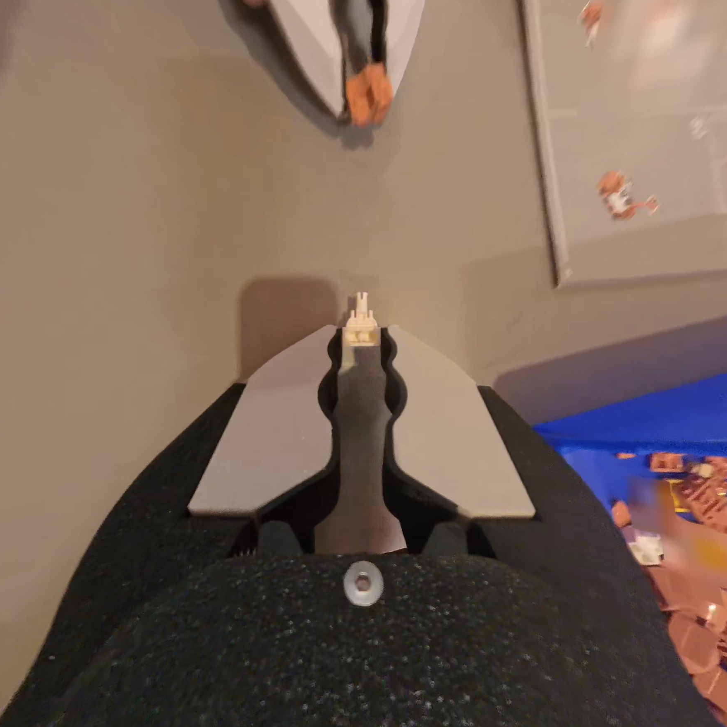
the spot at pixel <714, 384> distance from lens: 16.7 cm.
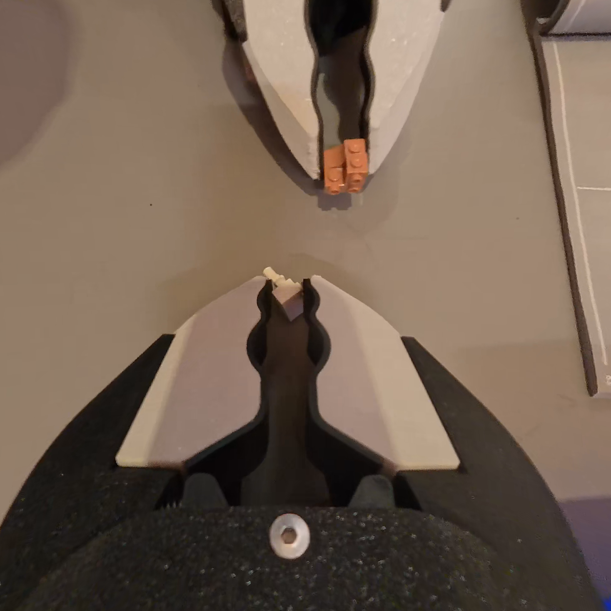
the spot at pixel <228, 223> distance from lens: 16.2 cm.
